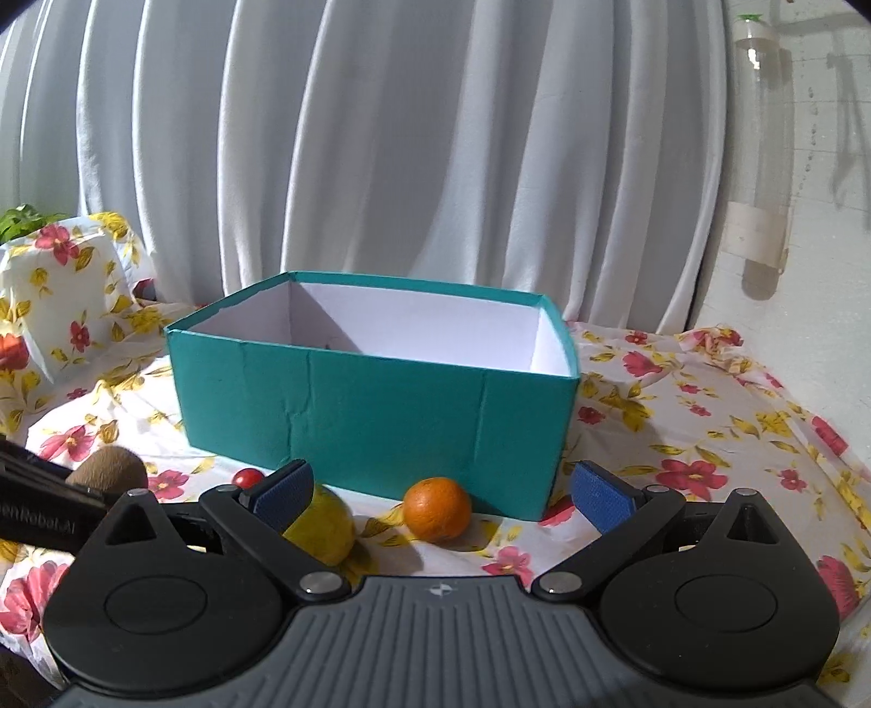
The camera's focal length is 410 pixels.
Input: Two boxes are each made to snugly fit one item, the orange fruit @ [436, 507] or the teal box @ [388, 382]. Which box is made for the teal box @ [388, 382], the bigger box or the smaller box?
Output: The bigger box
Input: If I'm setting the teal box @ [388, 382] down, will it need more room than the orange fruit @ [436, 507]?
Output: Yes
